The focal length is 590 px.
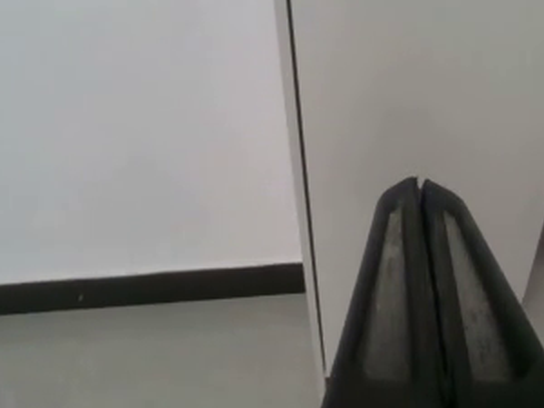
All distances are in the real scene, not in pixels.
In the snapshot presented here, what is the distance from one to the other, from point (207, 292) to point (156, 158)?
28.0 cm

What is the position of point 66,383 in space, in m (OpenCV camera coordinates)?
(-0.322, 0.289, 1.005)

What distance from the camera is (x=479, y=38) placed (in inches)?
18.22

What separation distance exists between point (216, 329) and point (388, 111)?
2.076ft

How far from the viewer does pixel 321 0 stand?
1.443 ft

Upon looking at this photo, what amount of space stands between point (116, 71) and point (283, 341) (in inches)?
19.31

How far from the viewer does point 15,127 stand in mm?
880

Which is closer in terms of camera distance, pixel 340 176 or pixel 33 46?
pixel 340 176

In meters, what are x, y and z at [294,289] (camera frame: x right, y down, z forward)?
(0.043, 0.151, 1.051)

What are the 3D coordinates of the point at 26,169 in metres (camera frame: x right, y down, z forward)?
(-0.346, -0.048, 0.925)

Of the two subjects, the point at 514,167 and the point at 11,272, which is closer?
the point at 514,167

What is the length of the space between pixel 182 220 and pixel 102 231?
0.127 meters

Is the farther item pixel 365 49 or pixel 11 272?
pixel 11 272

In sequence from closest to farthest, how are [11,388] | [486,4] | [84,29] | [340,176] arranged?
[486,4], [340,176], [84,29], [11,388]

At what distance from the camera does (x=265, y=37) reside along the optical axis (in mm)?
767

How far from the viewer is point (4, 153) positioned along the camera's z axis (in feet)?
2.976

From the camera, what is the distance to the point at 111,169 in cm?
92.1

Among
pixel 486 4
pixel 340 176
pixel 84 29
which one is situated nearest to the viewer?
pixel 486 4

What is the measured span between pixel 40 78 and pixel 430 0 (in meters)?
0.567

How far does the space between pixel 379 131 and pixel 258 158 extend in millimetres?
399

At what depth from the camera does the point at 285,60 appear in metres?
0.459

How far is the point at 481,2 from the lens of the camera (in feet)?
1.452

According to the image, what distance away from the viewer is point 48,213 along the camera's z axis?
3.205 ft
